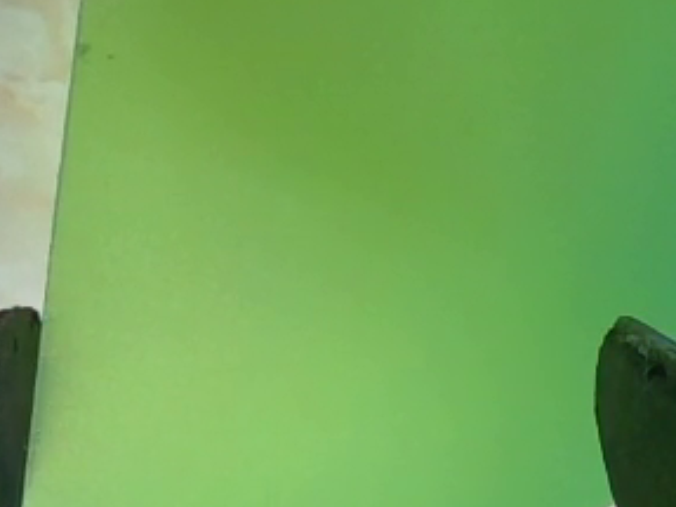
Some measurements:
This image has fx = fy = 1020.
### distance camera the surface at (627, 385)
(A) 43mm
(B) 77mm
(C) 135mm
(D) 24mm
(C) 135mm

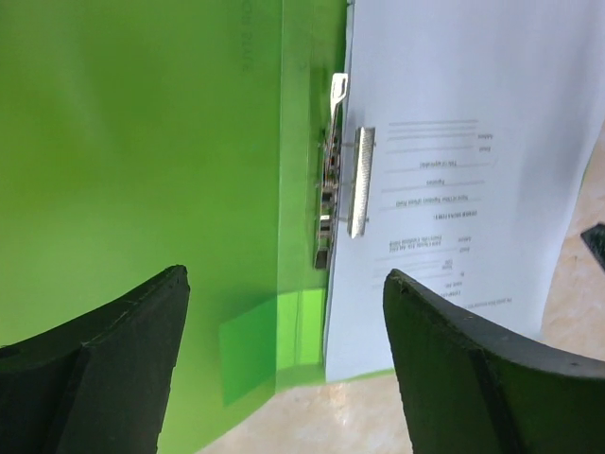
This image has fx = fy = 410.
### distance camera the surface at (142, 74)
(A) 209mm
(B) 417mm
(A) 209mm

